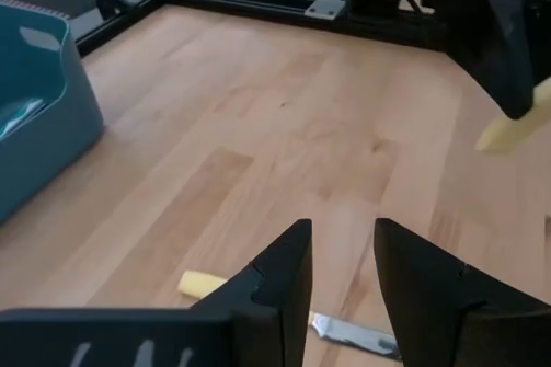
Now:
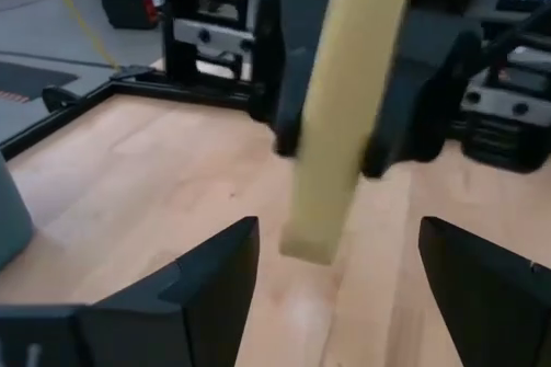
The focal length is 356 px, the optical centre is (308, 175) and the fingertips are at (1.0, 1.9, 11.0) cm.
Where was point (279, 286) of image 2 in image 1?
[327, 186]
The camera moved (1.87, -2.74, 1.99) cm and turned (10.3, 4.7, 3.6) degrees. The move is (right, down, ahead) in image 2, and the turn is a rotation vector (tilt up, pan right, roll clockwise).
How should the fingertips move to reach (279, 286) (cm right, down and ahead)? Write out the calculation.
In image 1: (327, 186)
Lens distortion: small
Corrected for the turn = (327, 186) rotated by (-10.3, -4.7, -3.6) degrees = (301, 251)
Parallax in y = 251 - 286 = -35 px
Pixels from centre = 251 - 175 = 76 px
Depth = (focal length * move down - pixels from centre * move ahead) / parallax = (356 * (-2.74) - 76 * 1.99) / (-35) = (-975.44 - 151.24) / (-35) = -1126.68 / (-35) = 32.2 cm
Right of the camera = (x - centre x) * depth / focal length = (279 - 308) * 32.2 / 356 = -2.6 cm
Down from the camera = (y - centre y) * depth / focal length = (286 - 175) * 32.2 / 356 = 10.0 cm
Offset = (right, down, depth) - fingertips = (-2.6, 10.0, 32.2) - (1.0, 1.9, 11.0) = (-3.6, 8.1, 21.2) cm
Between the fingers? no
